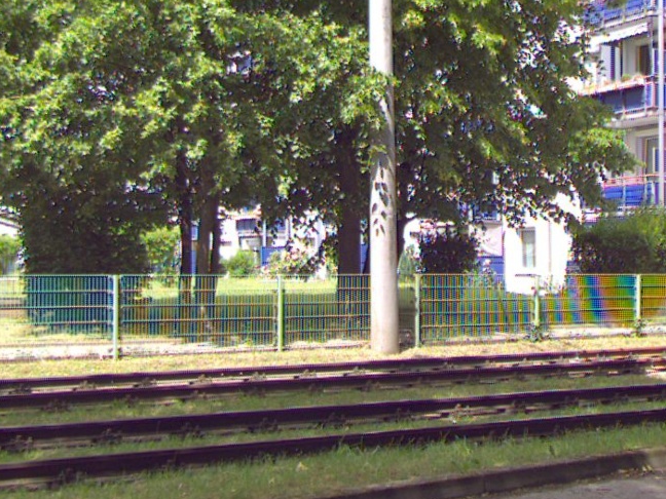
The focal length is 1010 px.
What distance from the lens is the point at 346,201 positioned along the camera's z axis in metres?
19.0

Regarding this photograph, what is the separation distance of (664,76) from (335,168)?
567 inches

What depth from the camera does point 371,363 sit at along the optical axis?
1414cm

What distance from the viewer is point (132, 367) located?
40.0 feet

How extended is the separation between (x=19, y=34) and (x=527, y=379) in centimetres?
1126

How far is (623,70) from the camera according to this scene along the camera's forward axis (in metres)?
29.6

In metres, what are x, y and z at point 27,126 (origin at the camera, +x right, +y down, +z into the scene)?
(-4.46, -1.73, 14.73)

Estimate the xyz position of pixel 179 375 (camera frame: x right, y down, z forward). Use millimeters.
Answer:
(-1891, 1482, 12395)

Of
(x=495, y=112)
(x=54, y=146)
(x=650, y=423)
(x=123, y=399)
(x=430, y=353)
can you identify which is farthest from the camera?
(x=495, y=112)

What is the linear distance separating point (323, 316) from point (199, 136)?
189 inches

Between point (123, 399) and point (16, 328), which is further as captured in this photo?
point (16, 328)

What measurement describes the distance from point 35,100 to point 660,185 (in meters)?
20.1

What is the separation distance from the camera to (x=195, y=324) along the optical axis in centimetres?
1703

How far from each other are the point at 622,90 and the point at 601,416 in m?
21.9

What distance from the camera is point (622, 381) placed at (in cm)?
1183

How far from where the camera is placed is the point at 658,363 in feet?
46.7

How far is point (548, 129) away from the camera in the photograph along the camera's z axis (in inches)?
866

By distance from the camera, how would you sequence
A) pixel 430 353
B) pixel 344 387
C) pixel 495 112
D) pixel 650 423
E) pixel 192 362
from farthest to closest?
pixel 495 112 → pixel 430 353 → pixel 192 362 → pixel 344 387 → pixel 650 423

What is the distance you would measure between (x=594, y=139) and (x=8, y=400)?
13.0 meters

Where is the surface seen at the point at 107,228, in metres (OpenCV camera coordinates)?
(-4.30, -0.38, 19.26)

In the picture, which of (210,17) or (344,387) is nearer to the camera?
(344,387)

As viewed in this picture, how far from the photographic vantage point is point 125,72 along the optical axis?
57.2 feet

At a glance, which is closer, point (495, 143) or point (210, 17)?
point (210, 17)
